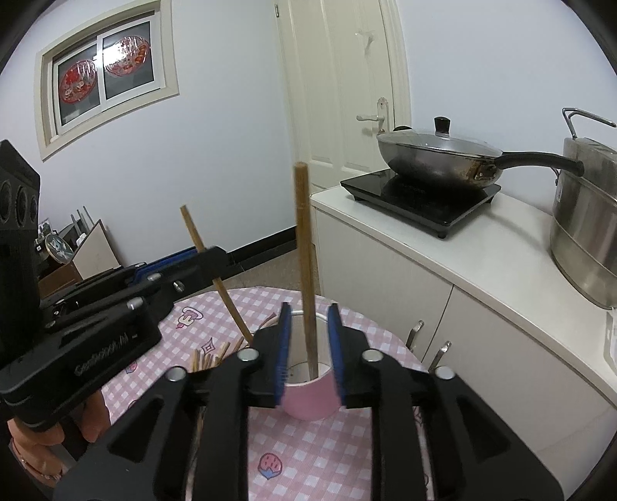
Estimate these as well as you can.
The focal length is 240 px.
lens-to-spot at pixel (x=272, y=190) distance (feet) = 5
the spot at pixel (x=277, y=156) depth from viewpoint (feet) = 5
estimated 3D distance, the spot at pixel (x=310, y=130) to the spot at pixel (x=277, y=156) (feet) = 1
